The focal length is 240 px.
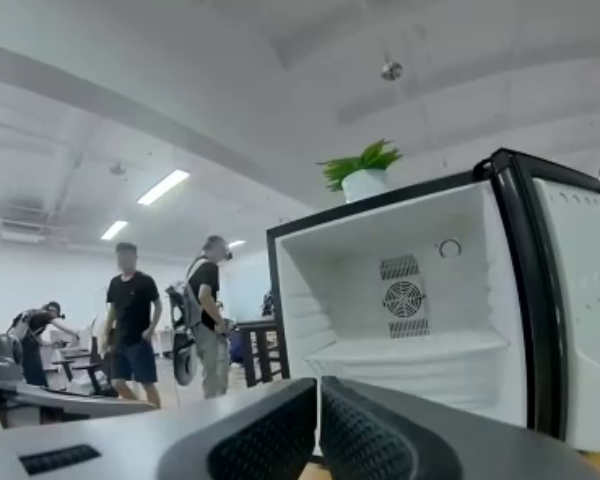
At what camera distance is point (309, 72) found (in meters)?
2.430

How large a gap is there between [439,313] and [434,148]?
4078 millimetres

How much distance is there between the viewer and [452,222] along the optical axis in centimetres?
39.6

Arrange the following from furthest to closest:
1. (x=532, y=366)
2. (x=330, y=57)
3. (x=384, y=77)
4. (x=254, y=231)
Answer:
1. (x=254, y=231)
2. (x=330, y=57)
3. (x=384, y=77)
4. (x=532, y=366)

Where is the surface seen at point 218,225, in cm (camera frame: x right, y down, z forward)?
(-163.5, -30.1, 486.2)

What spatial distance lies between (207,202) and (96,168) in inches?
70.04

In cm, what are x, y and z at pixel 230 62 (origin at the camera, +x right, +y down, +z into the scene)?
(-58.3, -143.6, 175.0)

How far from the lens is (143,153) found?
111.30 inches

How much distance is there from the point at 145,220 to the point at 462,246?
16.296 ft

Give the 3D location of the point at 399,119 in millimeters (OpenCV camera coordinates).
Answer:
(1357, -1703, 3103)

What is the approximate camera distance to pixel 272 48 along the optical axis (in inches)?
84.90

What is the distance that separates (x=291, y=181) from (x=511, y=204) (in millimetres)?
2066

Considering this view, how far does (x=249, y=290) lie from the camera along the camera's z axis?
5.284 metres

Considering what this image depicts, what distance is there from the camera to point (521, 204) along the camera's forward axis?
23.0 cm

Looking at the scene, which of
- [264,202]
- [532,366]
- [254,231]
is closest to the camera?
[532,366]

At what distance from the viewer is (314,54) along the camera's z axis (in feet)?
7.319

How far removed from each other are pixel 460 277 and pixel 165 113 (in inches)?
61.18

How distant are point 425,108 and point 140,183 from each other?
4.154 meters

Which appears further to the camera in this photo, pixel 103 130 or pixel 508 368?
pixel 103 130

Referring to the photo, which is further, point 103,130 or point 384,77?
point 103,130

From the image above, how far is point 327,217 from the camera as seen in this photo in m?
0.413

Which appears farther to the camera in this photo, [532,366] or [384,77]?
[384,77]

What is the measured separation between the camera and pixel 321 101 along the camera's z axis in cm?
282.0
